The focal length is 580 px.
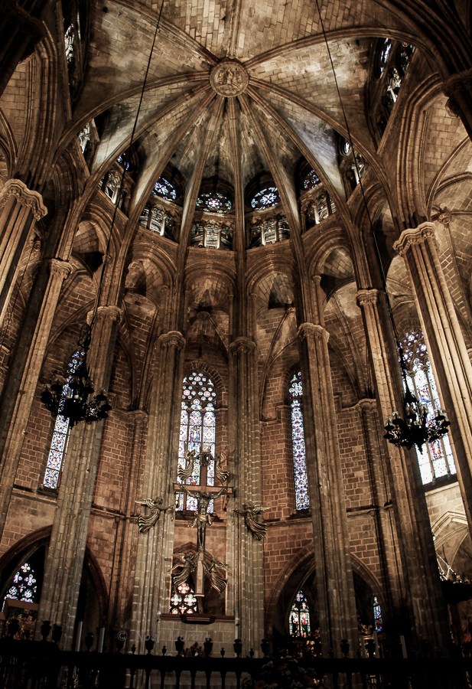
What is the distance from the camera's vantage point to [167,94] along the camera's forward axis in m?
19.8

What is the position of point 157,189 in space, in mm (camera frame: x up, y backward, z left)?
(5878, -22109, 2990)

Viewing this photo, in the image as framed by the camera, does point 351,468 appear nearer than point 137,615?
No

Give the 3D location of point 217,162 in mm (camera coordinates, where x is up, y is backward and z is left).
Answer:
(7249, -23250, 733)

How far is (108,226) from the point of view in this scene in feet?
62.4

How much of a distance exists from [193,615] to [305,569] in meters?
6.92

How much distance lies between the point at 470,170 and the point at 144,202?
1041cm

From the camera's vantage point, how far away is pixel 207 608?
1900 cm

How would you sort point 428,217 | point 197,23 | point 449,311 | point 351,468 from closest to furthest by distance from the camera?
point 449,311 → point 428,217 → point 197,23 → point 351,468

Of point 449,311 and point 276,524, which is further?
point 276,524

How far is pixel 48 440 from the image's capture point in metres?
20.7

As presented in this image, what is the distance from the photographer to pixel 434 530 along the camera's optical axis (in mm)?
18312

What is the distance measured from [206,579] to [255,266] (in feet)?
34.9

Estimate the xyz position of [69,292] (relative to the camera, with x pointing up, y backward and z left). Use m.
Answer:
(1.98, -22.30, 6.35)

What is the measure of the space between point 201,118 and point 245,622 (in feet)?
54.5

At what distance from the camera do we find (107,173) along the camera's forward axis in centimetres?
1977

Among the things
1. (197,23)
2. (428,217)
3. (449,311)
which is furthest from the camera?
(197,23)

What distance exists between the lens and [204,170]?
2333 centimetres

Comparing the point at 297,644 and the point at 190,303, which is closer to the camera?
the point at 297,644

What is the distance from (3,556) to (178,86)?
1615 centimetres

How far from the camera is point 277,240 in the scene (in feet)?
69.8

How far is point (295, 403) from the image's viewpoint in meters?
23.5

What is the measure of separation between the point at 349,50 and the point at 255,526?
1455 cm
